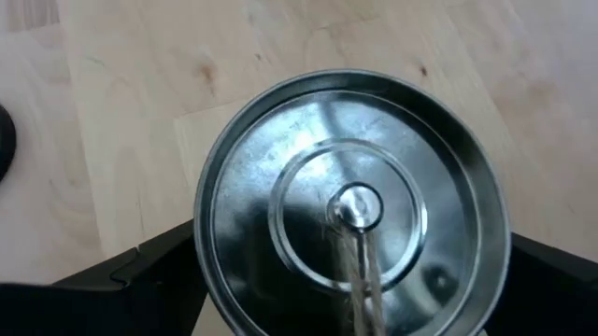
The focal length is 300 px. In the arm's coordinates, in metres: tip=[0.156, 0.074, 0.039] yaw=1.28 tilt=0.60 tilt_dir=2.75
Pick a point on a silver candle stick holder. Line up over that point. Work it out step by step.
Silver candle stick holder: at (350, 205)
Going straight down, the gripper lands at: (331, 221)
Error right in the picture ~ 0.001 m
Error up in the picture ~ 0.002 m
Picture right, in the arm's axes = (cos(yaw), sin(yaw)) = (cos(1.28), sin(1.28)) = (0.287, 0.958)
Picture up, in the arm's axes = (-sin(yaw), cos(yaw)) = (-0.958, 0.287)
Move = error right * picture right + error up * picture up = 0.001 * (0.287, 0.958) + 0.002 * (-0.958, 0.287) = (-0.002, 0.002) m
Goal = tip + move = (0.156, 0.074) + (-0.002, 0.002) = (0.154, 0.076) m
Length of the move = sqrt((-0.002)**2 + 0.002**2) = 0.003 m
Already lined up (within 0.02 m)? 0.003 < 0.02, so yes
